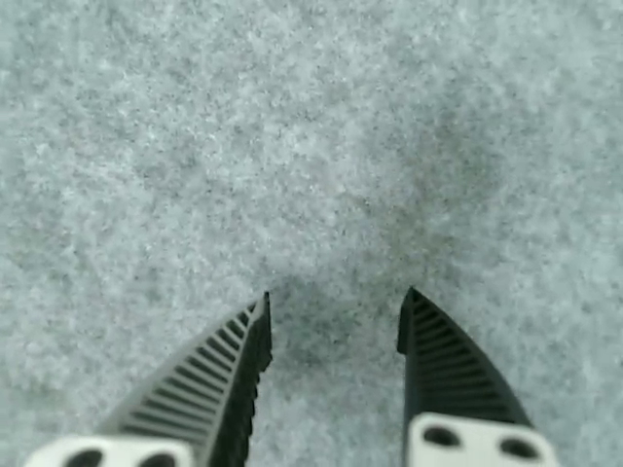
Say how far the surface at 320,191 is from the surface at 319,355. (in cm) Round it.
I get 6cm.

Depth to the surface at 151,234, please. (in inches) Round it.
Roughly 5in from the viewpoint.

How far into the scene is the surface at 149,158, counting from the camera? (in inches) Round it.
Depth: 5in.

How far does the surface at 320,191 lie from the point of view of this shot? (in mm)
Depth: 147mm.

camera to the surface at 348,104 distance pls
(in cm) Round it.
I'd say 15cm.

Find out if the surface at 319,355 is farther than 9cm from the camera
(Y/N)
Y

